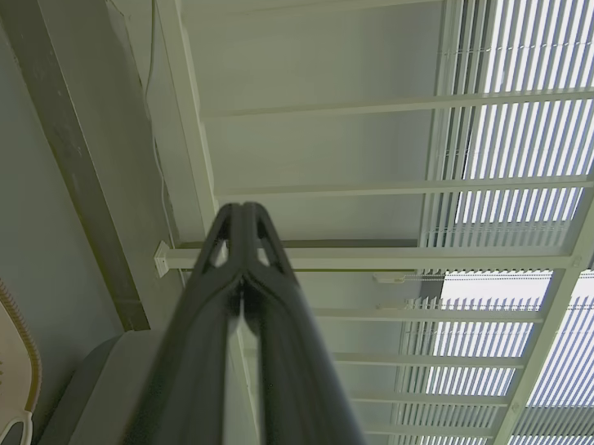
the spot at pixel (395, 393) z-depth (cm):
136.1
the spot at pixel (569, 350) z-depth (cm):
137.4
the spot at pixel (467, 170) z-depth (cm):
96.8
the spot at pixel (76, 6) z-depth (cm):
64.4
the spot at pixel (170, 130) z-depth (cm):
102.0
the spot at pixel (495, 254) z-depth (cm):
103.9
